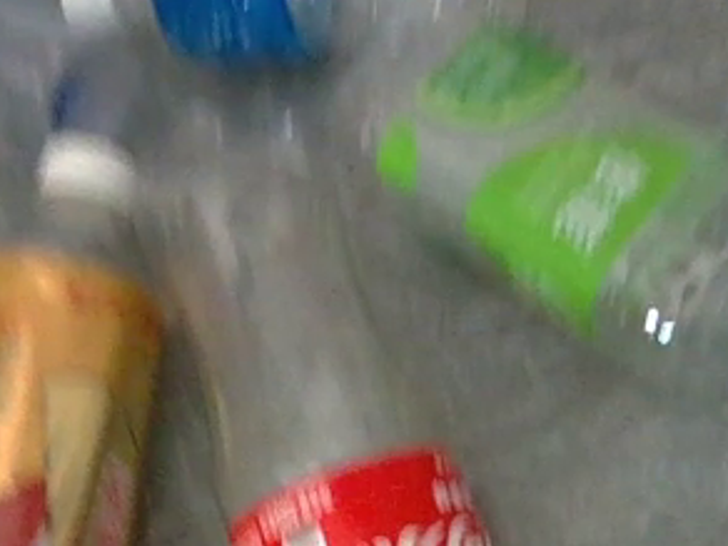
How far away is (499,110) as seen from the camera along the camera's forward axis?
0.843 feet

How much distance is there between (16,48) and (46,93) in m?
0.023

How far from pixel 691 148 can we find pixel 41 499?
0.188 meters

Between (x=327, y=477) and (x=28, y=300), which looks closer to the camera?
(x=327, y=477)

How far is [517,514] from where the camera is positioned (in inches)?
10.91

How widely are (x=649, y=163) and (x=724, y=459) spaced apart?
0.085 m

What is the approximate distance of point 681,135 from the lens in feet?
0.809

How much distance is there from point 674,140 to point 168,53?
7.94 inches

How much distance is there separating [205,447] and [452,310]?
0.088 metres

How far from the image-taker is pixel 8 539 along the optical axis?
0.248 metres

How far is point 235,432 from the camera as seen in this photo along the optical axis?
257mm

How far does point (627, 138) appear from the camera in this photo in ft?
0.809

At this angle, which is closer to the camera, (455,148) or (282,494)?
(282,494)

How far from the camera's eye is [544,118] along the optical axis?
25.3 centimetres

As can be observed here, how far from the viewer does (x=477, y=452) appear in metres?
0.286

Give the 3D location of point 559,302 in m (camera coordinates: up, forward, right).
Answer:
(-0.007, 0.255, 0.050)

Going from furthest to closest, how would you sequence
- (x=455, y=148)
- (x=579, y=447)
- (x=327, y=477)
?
(x=579, y=447) > (x=455, y=148) > (x=327, y=477)

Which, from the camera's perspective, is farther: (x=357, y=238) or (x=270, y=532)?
(x=357, y=238)

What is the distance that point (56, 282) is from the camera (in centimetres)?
27.3

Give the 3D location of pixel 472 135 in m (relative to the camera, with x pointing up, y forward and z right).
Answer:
(0.036, 0.257, 0.029)

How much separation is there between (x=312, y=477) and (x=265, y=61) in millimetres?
176

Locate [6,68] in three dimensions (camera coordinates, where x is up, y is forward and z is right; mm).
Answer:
(71, 327, -124)

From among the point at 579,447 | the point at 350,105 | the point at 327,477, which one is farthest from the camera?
the point at 350,105
